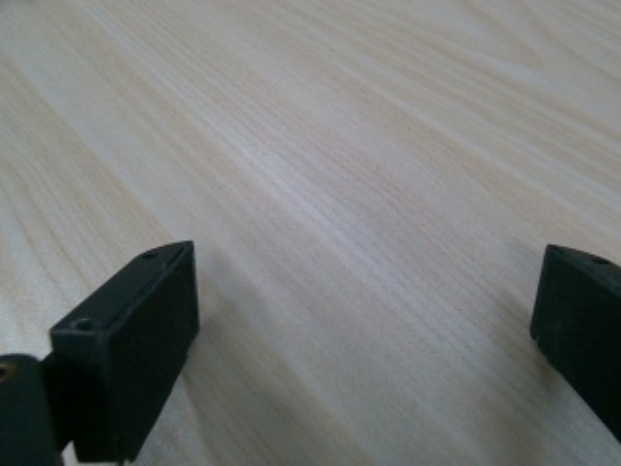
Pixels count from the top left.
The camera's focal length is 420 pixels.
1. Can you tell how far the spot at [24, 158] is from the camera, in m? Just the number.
0.131
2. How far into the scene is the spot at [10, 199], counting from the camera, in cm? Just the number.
12.4
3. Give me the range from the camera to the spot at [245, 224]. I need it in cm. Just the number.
11.8
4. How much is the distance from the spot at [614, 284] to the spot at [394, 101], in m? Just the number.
0.092
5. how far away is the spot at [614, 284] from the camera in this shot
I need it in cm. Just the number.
6.5
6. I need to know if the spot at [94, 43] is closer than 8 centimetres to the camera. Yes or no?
no
